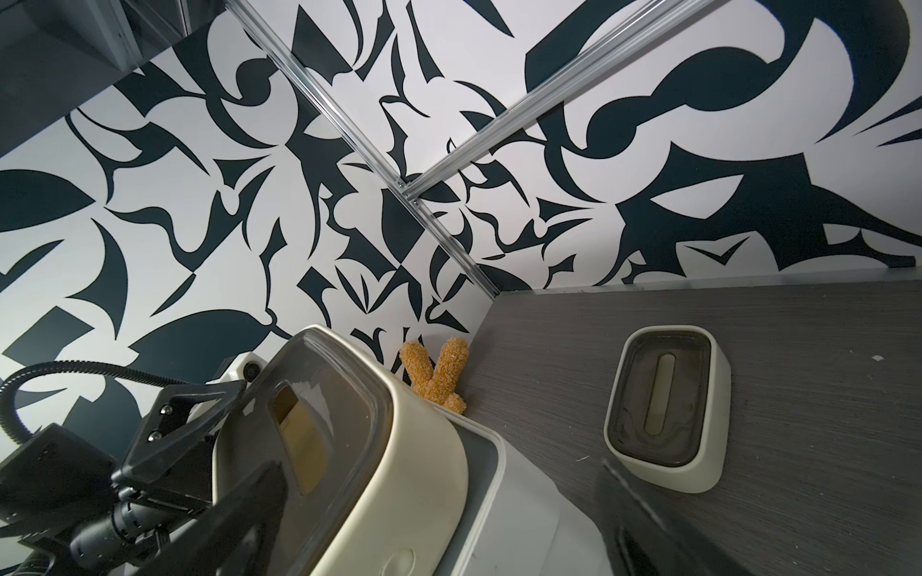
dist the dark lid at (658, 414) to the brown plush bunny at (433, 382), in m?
roughly 0.493 metres

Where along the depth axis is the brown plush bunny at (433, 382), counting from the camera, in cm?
roughly 80.4 centimetres

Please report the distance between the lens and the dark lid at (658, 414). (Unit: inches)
roughly 16.7 inches

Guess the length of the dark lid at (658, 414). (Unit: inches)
roughly 7.1 inches

